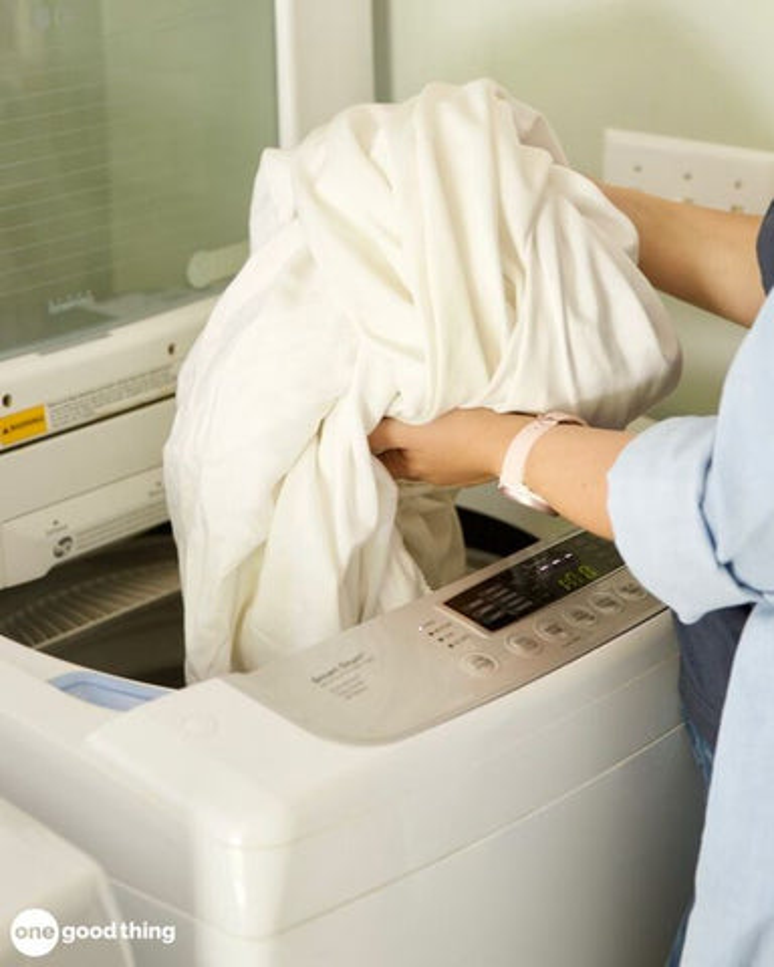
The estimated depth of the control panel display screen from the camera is 2.11m.
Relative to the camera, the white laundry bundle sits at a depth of 2.04m.
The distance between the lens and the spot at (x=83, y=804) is 1.91m.
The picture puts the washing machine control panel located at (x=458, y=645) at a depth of 2.01m.
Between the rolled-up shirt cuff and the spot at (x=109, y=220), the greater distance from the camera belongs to the spot at (x=109, y=220).
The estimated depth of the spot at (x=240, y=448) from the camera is 2.07m.
